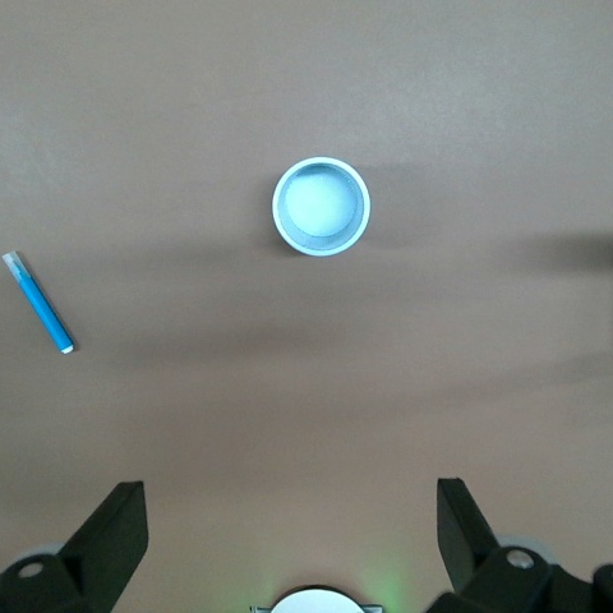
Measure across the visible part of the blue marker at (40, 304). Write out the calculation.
Physical size ≈ 13.2 cm
Opposite edges: (8, 253), (70, 352)
Apparent size = √((70 − 8)² + (352 − 253)²) = 117 px
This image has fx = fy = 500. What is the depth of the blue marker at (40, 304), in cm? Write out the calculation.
Depth = focal length × physical size / apparent size = 500 × 13.2 / 117 = 56.4 cm
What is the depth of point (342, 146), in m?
0.53
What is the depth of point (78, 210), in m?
0.55
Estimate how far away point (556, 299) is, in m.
0.57
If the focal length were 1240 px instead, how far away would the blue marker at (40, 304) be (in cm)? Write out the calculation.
Depth = focal length × physical size / apparent size = 1240 × 13.2 / 117 = 139.9 cm
